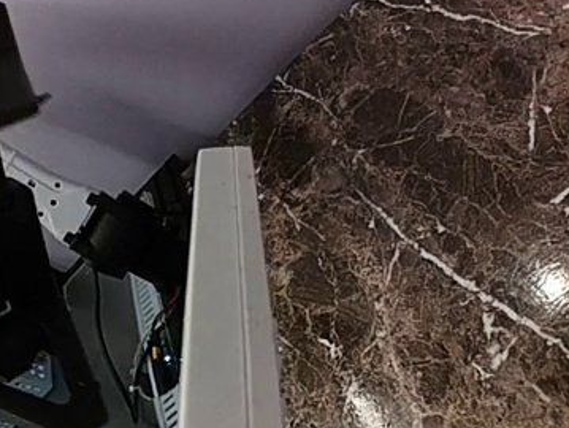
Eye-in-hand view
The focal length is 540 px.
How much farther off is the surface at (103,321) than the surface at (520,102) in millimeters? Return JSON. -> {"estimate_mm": 256}
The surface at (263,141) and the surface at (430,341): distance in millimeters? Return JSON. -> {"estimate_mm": 349}
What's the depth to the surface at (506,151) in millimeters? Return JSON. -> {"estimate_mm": 433}
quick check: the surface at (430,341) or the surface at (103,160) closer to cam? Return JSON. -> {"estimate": "surface at (430,341)"}
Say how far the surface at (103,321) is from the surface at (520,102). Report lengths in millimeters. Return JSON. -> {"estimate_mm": 576}
